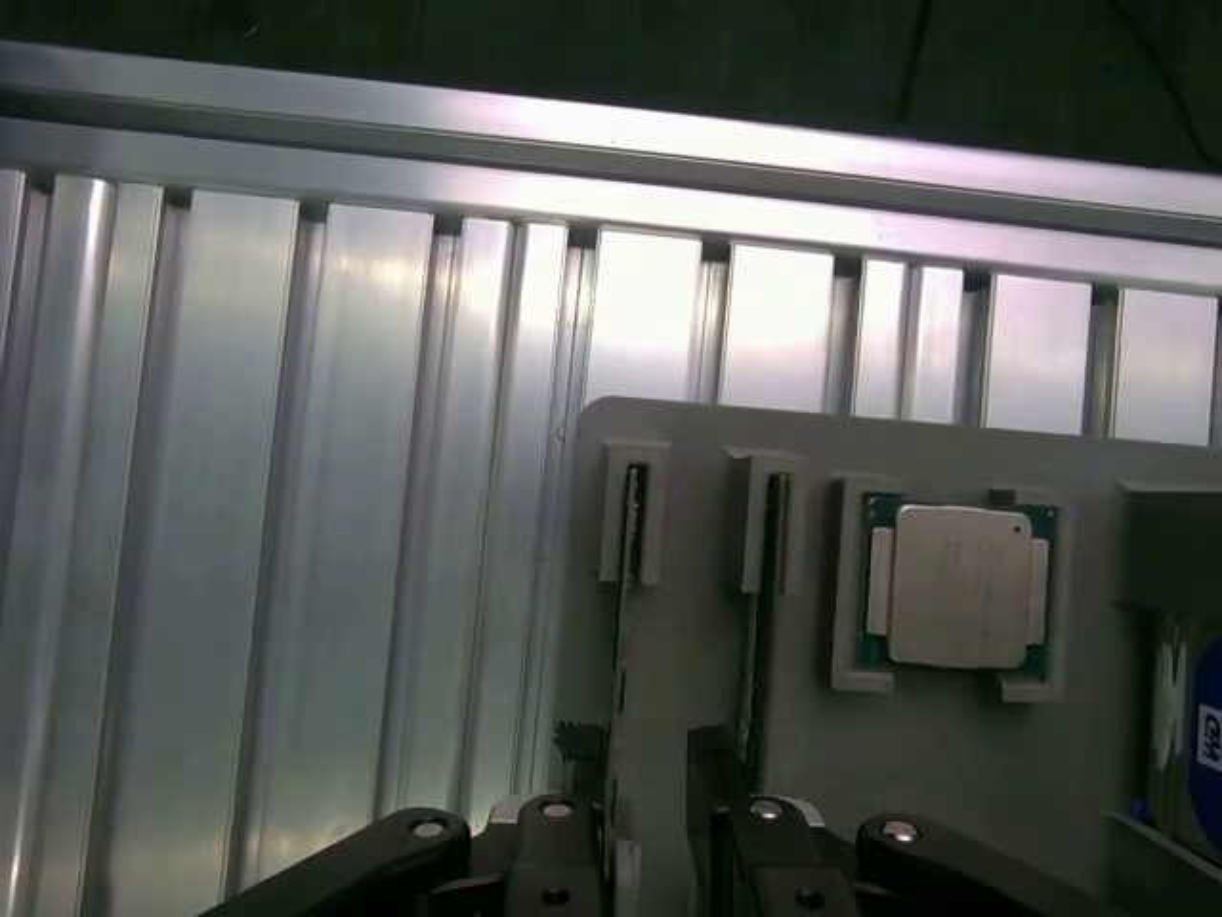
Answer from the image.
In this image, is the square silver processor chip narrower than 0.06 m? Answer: yes
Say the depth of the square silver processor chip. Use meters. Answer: roughly 0.200 m
